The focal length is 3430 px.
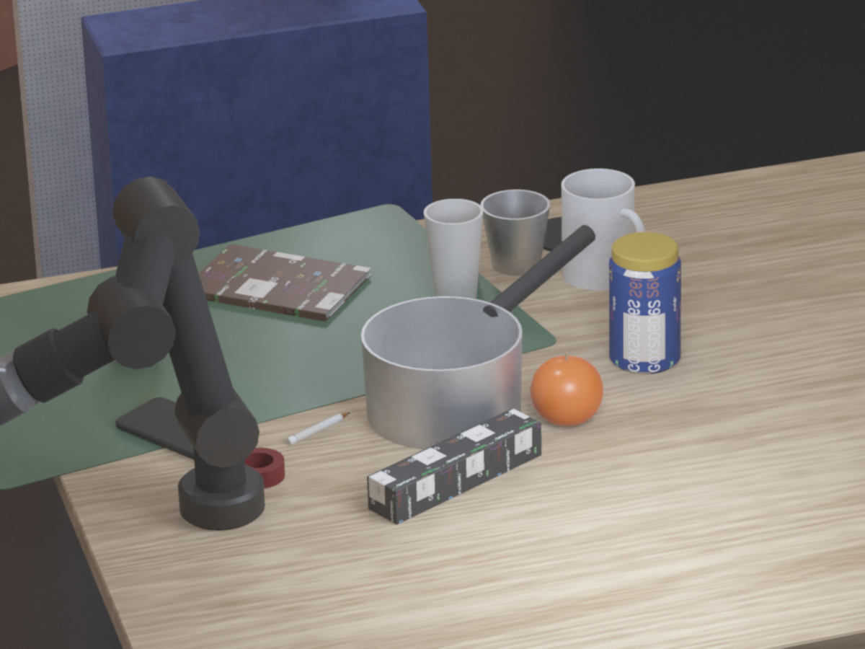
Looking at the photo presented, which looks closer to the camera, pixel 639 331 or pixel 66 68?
pixel 639 331

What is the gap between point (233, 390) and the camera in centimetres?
346.8

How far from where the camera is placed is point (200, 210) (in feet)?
17.645

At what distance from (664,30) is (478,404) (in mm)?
3563

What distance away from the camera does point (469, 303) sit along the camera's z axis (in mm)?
3693

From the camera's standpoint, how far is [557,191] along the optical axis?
637.5 cm

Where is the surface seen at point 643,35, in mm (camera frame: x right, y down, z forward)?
(431, -591, 7027)

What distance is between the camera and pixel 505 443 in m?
3.534

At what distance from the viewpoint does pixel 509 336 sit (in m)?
3.666

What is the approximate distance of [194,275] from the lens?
334.9 cm

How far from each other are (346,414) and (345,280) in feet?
1.013

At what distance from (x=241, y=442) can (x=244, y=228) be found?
2.007 meters

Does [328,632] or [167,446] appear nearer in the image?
[328,632]

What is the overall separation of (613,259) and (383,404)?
1.001 ft

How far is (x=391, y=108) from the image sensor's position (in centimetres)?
539.6

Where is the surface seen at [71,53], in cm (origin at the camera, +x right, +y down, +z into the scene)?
(-59.0, -44.3, 560.2)

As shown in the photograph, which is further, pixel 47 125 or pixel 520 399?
pixel 47 125
